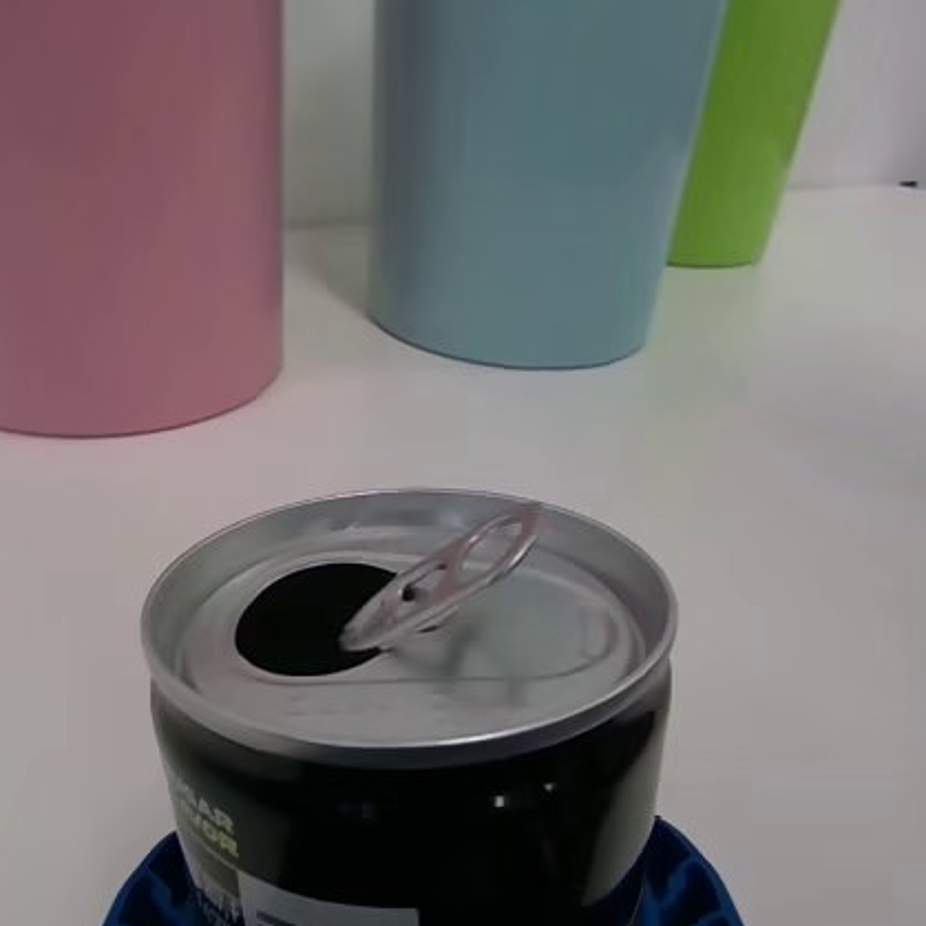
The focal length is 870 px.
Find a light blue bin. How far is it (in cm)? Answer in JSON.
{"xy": [544, 51], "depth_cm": 34.2}
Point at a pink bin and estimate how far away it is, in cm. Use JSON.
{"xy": [91, 80], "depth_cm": 26.4}
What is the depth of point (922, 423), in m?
0.392
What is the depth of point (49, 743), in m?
0.204
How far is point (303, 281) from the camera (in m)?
0.503
